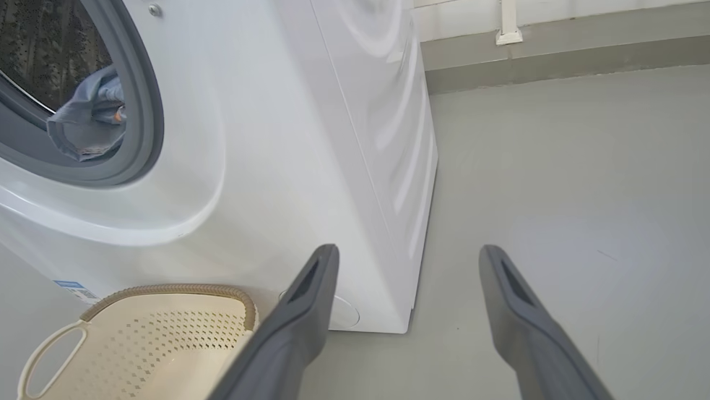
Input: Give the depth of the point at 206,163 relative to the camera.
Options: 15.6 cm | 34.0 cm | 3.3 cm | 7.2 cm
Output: 34.0 cm
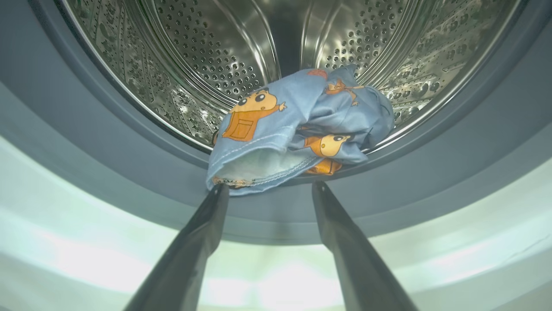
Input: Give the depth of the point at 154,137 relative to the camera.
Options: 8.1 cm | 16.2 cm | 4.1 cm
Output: 16.2 cm
